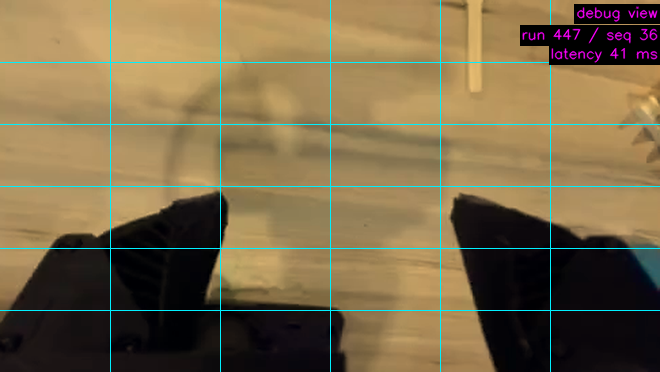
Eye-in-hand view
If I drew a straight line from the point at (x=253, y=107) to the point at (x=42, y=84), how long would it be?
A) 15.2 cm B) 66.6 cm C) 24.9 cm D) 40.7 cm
A)
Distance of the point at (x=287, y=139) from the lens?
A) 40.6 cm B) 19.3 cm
A)
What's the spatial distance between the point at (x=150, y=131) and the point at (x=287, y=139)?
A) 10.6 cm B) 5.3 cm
A)
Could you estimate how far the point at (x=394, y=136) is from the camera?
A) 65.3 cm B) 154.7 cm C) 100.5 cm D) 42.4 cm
D)
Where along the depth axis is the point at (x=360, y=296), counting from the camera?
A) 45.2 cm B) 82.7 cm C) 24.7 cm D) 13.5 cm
A)
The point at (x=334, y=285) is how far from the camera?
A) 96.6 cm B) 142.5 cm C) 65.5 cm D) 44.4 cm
D)
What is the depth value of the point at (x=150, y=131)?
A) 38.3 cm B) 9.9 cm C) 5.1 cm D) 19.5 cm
A)
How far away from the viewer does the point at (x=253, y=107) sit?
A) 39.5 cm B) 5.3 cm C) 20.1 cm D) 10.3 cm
A)
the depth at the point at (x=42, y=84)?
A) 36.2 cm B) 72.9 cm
A)
